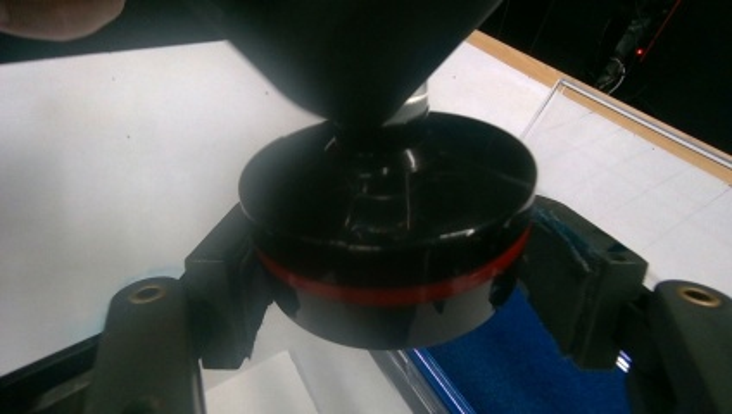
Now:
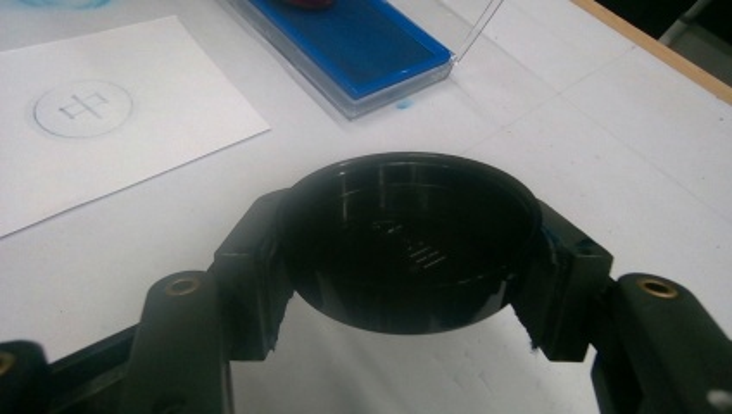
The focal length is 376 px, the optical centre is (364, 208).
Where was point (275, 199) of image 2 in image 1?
moved
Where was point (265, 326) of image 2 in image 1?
on the gripper
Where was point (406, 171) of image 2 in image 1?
moved
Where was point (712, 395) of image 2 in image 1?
on the gripper
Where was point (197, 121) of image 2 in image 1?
out of view
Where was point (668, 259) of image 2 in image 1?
out of view
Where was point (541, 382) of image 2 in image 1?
out of view
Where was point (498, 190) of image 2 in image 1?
moved
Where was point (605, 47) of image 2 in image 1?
out of view
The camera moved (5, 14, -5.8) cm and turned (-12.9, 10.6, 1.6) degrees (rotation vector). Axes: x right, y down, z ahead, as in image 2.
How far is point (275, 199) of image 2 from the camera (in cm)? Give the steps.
In image 1: it moved, so can't triangulate
Depth by eye ≈ 10.2 cm
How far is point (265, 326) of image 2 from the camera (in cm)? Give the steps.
In image 1: it moves with the camera, so can't triangulate
Depth by eye ≈ 7.7 cm
